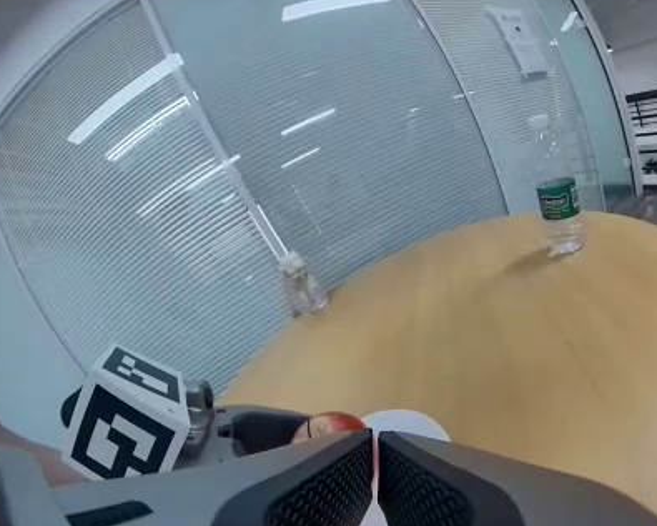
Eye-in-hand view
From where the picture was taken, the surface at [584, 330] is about 0.177 m away.
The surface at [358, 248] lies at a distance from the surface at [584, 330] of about 0.850 m.
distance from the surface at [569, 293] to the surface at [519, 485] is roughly 0.330 m
